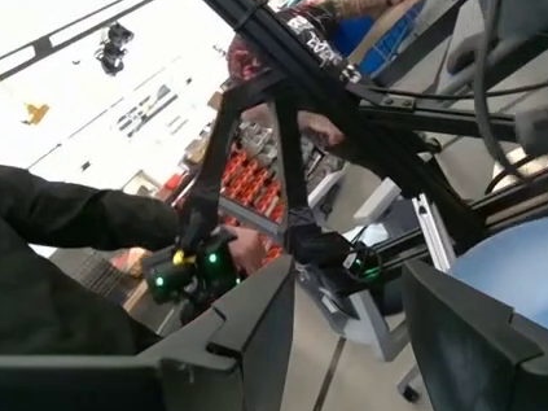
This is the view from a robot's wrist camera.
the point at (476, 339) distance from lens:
6 cm
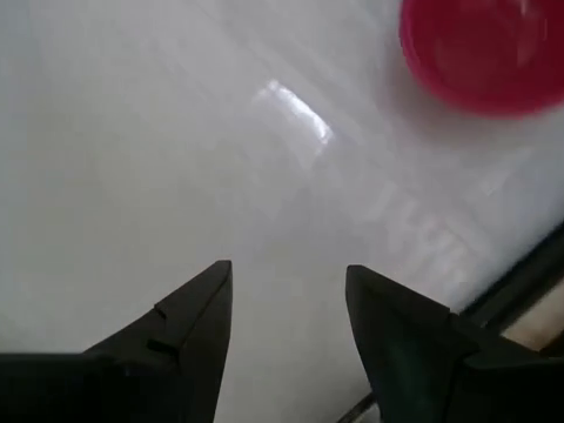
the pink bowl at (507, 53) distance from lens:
25 cm
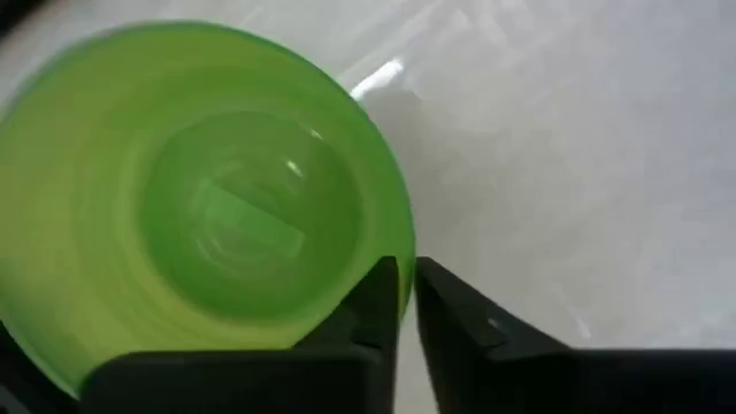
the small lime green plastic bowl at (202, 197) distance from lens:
13 cm
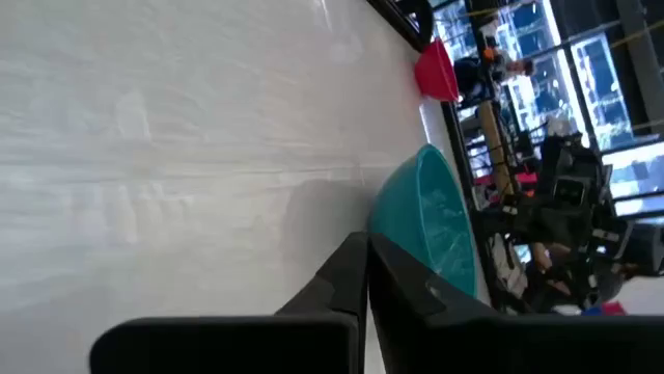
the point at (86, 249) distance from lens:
11 cm
